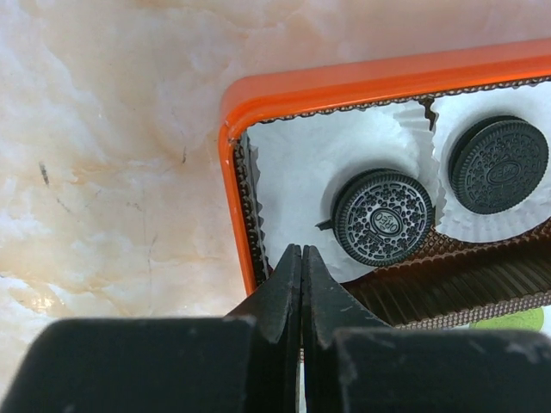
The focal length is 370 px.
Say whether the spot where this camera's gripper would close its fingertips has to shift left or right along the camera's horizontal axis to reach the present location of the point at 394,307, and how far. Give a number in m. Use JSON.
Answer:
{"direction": "right", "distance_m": 0.048}

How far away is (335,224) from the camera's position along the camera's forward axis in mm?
174

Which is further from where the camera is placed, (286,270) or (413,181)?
(413,181)

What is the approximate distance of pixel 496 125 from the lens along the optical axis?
0.520 feet

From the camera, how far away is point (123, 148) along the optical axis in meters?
0.159

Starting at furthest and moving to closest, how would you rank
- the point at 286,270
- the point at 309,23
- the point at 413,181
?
the point at 413,181 → the point at 309,23 → the point at 286,270

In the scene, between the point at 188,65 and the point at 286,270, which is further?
the point at 188,65

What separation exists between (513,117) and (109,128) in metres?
0.177

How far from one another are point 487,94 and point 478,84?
0.030 meters

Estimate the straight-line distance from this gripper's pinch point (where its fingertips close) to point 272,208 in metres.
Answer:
0.033

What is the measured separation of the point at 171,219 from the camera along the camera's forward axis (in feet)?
0.574

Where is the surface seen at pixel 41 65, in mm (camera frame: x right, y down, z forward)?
(-86, -52, 143)

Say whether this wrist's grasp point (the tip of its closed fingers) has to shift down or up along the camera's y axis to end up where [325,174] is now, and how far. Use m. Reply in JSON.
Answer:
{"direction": "up", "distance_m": 0.034}

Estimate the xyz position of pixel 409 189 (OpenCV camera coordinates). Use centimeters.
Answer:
(6.2, -0.8, 16.8)

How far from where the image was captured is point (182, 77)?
0.149 meters

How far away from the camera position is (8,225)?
0.550 ft

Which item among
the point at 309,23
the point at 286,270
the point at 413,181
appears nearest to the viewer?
the point at 286,270

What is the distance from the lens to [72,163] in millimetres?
159

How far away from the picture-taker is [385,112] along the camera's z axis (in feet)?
0.527

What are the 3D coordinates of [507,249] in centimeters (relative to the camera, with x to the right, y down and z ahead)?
(12.9, 2.4, 19.7)

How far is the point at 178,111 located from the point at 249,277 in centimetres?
7.5

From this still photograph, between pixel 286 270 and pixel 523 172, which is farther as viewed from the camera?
pixel 523 172

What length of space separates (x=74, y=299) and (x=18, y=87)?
0.327 ft

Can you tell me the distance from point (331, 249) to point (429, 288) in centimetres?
5.4

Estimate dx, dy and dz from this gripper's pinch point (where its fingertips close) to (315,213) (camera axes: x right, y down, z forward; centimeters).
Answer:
(0.8, -1.6, 2.9)

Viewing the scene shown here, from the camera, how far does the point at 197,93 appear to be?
153 mm

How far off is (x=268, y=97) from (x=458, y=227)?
0.124 meters
